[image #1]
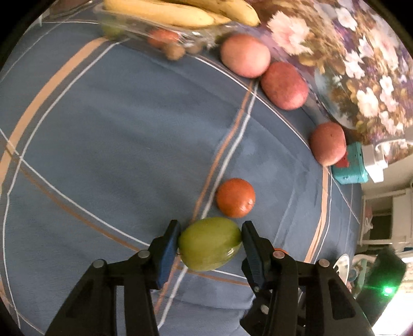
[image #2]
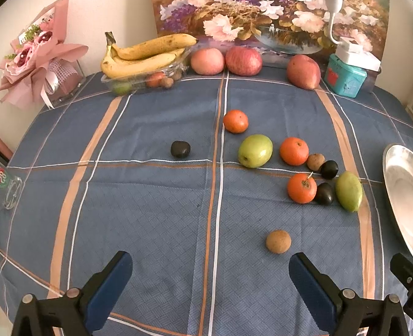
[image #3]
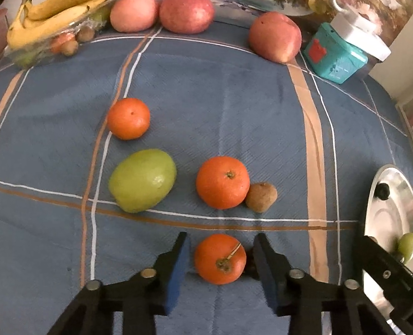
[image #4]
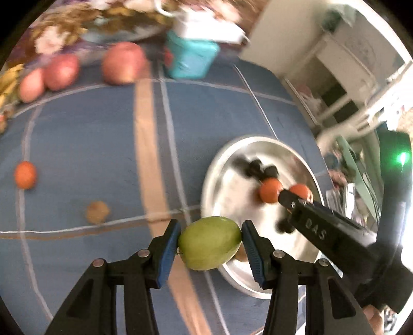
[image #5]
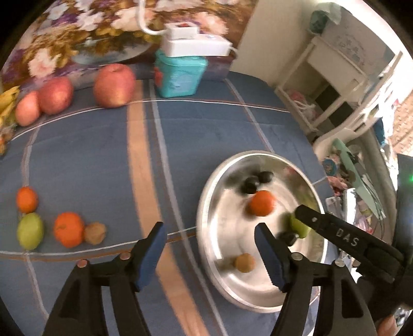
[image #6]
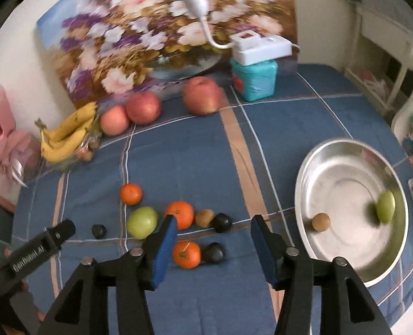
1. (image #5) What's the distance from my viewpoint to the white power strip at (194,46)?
18.8 centimeters
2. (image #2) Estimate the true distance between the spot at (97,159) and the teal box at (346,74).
52.3 centimeters
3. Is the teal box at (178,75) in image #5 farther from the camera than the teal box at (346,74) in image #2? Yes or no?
no
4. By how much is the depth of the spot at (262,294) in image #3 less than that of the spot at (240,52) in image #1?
2.4 centimeters
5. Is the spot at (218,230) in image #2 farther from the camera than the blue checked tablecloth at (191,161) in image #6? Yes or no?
no
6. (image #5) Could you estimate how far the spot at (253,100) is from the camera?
36.1 centimeters
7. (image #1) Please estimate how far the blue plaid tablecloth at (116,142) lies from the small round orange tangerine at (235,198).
11.4 centimeters
